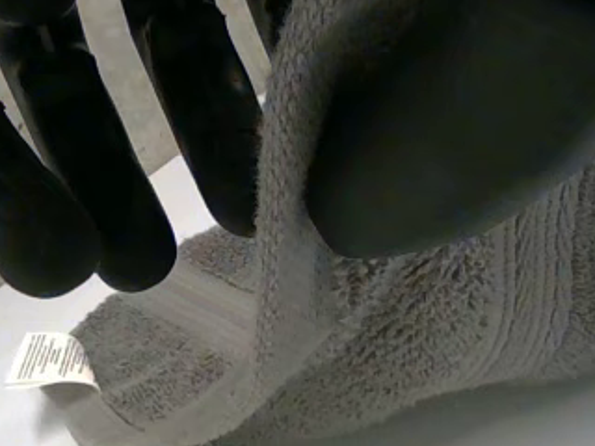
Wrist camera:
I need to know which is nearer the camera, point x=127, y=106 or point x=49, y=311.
point x=49, y=311
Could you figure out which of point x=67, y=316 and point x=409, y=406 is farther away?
point x=67, y=316
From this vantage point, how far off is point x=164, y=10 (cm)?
approximately 15.3 cm
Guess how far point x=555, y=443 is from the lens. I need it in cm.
approximately 19.9 cm
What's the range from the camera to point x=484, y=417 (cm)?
approximately 22.0 cm
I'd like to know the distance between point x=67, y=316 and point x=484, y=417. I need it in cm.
approximately 33.3 cm
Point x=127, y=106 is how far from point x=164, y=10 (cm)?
approximately 52.2 cm
